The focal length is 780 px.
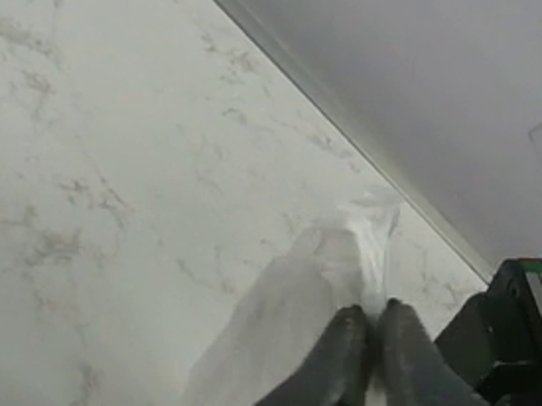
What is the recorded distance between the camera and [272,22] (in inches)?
27.20

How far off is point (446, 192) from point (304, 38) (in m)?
0.19

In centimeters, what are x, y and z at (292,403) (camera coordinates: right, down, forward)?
(0.3, 2.5, 9.6)

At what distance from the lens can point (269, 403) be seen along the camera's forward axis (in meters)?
0.10

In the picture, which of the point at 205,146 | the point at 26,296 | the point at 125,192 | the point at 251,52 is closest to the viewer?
the point at 26,296

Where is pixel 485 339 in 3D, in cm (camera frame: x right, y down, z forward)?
(4.8, 3.1, 16.8)

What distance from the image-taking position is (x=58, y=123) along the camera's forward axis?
547 mm

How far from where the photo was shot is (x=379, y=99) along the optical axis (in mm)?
698

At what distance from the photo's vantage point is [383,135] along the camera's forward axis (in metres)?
0.70

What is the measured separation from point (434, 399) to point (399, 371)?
0.01 meters

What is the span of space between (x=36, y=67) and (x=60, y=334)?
18.6 cm

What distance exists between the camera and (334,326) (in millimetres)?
131

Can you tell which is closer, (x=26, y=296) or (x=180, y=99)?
(x=26, y=296)

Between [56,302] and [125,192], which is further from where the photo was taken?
[125,192]

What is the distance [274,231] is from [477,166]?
216 millimetres

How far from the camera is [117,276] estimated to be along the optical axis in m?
0.52

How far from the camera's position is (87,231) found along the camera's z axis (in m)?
0.53

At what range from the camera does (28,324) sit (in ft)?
1.59

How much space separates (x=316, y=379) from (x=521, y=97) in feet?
1.88

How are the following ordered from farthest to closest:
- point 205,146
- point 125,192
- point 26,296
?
point 205,146, point 125,192, point 26,296

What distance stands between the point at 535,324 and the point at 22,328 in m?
0.38

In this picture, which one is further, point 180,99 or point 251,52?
point 251,52

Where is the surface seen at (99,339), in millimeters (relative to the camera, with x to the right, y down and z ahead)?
(-106, 86, 500)
